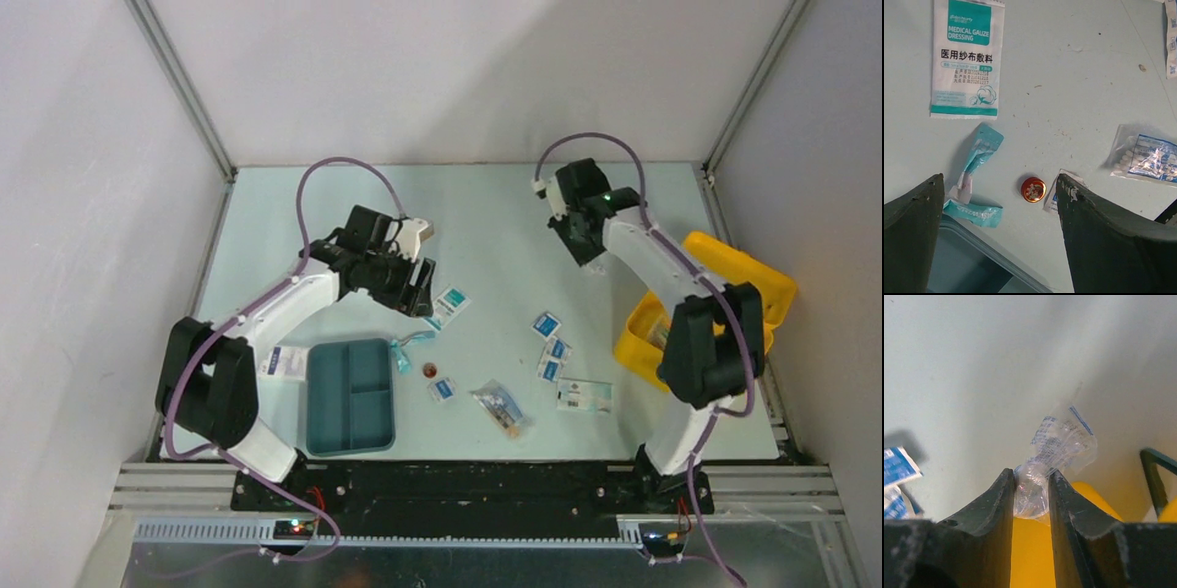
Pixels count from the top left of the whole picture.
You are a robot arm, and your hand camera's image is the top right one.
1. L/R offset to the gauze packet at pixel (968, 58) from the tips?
0.027 m left
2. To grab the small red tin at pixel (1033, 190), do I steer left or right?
right
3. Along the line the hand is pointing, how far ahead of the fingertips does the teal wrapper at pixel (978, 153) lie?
0.069 m
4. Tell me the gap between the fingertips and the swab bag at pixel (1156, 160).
0.230 m
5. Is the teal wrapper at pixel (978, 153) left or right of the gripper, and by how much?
0.020 m left
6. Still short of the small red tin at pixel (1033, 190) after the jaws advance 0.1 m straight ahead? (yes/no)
no
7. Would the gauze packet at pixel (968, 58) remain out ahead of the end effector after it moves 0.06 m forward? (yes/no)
yes
